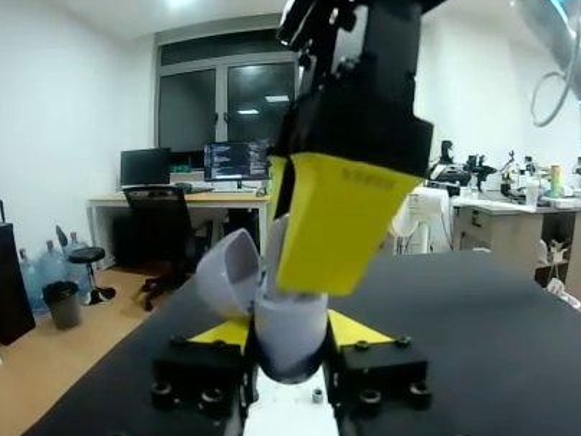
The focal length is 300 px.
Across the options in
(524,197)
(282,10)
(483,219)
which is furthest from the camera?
(282,10)

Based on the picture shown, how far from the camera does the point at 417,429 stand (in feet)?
0.17

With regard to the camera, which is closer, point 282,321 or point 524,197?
point 282,321

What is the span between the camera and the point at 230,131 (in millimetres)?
3035

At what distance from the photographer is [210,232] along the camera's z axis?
2.18 m

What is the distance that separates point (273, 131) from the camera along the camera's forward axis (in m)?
2.97

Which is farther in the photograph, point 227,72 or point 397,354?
point 227,72

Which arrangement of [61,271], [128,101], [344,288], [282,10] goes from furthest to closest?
[128,101] → [282,10] → [61,271] → [344,288]

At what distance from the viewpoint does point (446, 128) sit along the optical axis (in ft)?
8.10

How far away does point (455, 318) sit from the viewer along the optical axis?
1.229 feet

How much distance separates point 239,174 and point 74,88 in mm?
1746

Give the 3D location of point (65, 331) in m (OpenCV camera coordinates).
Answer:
(-1.435, 0.757, 1.446)

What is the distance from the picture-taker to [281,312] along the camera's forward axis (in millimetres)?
86

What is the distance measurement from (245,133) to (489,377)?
3048 millimetres

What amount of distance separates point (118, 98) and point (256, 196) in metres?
1.92

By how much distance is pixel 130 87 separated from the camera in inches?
108.58

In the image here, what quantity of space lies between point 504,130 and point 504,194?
3.647ft

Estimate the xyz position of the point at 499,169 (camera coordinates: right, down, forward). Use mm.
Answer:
(1996, -434, 2358)

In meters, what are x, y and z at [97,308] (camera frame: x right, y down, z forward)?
(-1.406, 0.685, 1.817)

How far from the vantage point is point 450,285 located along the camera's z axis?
49.0 cm

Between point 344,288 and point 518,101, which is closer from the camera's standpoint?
point 344,288

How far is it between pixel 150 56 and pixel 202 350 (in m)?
3.75

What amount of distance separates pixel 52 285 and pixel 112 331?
54.3cm
